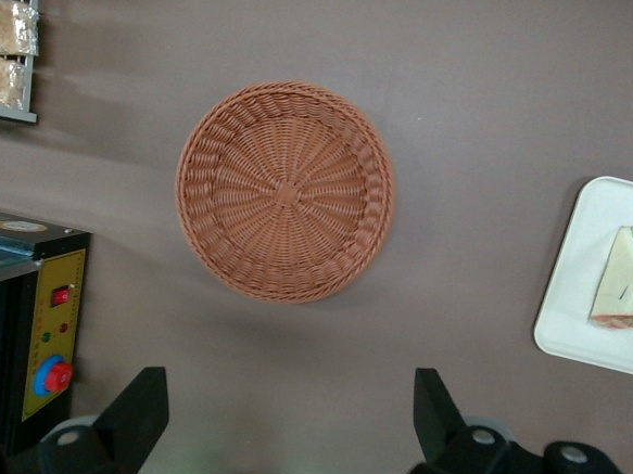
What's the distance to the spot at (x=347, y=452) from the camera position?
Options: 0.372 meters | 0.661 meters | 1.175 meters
0.661 meters

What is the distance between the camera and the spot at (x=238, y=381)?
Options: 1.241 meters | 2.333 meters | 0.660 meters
0.660 meters

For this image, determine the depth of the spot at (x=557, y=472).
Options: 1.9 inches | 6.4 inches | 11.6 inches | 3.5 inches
3.5 inches

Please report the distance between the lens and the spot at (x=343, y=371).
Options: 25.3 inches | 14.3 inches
25.3 inches

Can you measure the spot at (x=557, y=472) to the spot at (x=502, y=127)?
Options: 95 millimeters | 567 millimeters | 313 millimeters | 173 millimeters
567 millimeters

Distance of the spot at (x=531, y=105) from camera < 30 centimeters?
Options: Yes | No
No

